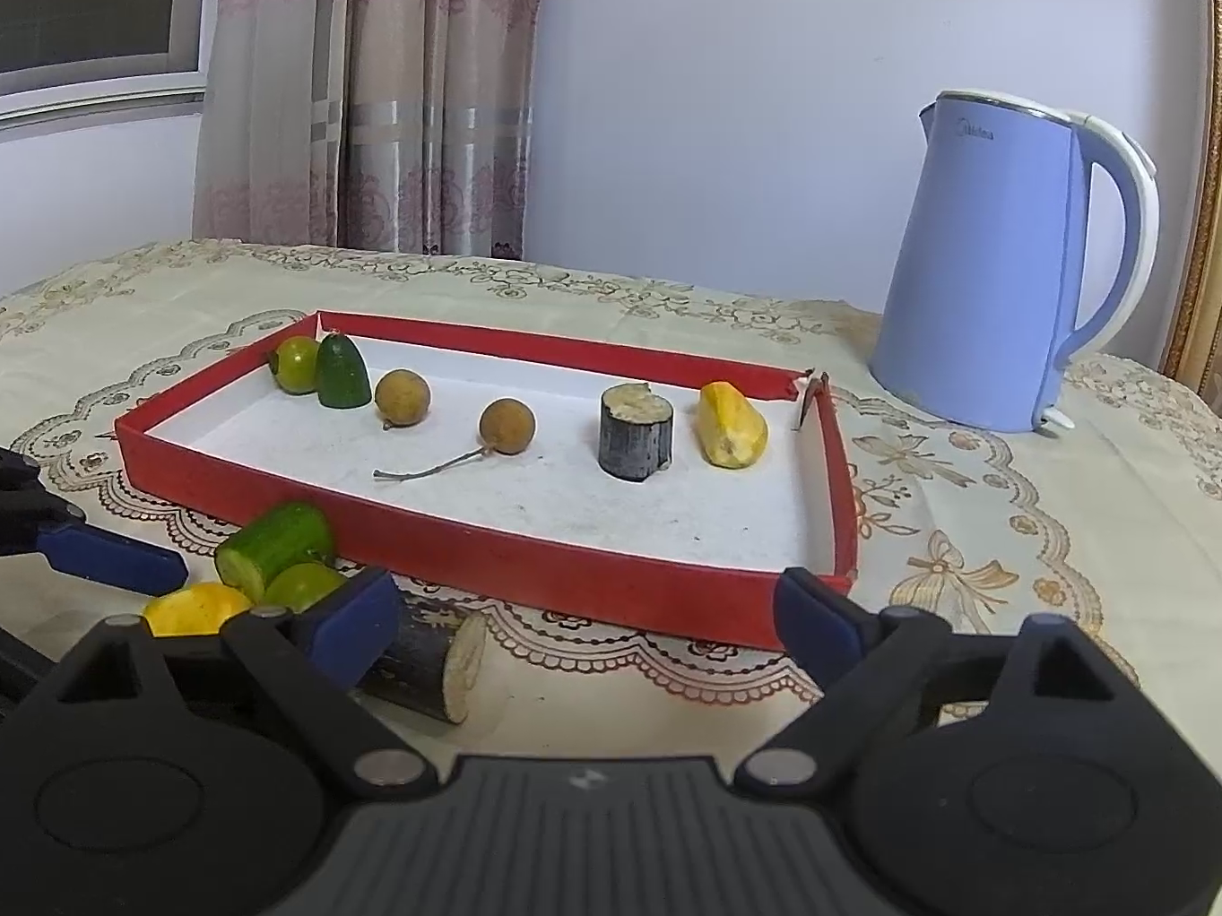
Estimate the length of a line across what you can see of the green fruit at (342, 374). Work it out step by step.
Actual span ≈ 4.2 cm
Endpoints: (339, 334), (345, 408)
Span in pixels = √((345 − 339)² + (408 − 334)²) = 74 px
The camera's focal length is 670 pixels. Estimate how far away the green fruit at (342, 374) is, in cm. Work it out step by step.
Depth = focal length × actual span ÷ span in pixels = 670 × 4.2 ÷ 74 = 38.0 cm
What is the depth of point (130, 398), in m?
0.360
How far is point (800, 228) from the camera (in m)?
1.163
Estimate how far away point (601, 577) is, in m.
0.215
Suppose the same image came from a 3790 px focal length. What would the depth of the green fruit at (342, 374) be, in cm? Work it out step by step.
Depth = focal length × actual span ÷ span in pixels = 3790 × 4.2 ÷ 74 = 215.1 cm
